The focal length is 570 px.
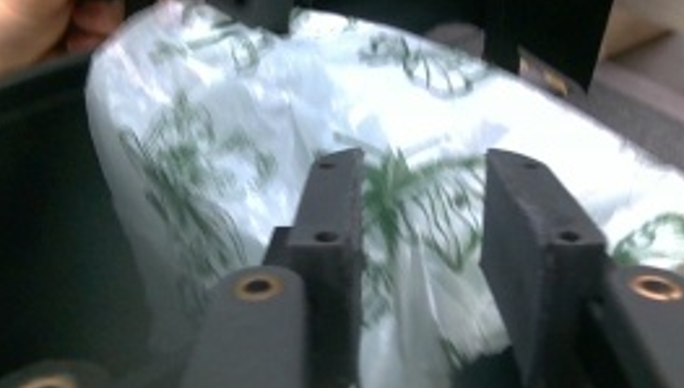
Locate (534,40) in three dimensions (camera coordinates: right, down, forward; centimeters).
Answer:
(57.4, -45.7, 162.3)

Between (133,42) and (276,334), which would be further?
(133,42)

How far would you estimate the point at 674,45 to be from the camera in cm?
192.9

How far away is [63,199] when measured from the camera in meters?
0.256

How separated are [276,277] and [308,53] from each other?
0.147 meters

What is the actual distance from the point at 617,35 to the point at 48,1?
1.997 metres

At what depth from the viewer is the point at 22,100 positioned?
0.752ft

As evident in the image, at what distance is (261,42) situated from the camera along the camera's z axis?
0.216 metres

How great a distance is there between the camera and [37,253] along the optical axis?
0.842 feet

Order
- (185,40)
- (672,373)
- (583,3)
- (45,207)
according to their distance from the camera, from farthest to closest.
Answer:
1. (583,3)
2. (45,207)
3. (185,40)
4. (672,373)

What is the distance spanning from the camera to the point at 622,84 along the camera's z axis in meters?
1.782

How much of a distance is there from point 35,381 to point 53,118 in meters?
0.206

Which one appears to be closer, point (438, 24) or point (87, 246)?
point (87, 246)

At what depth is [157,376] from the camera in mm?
65

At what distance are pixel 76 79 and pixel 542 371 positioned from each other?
0.223 m

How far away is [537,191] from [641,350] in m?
0.034

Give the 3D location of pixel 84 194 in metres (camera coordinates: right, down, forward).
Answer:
(-0.115, 0.000, 0.262)

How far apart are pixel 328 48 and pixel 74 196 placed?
13.6 centimetres

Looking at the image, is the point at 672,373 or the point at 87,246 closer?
the point at 672,373

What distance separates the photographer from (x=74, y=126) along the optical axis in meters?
0.247

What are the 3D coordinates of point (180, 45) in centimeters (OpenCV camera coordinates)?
(-6.1, -5.7, 21.6)

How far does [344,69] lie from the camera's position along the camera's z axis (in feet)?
0.645

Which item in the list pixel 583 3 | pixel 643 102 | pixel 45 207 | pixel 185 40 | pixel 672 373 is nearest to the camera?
pixel 672 373
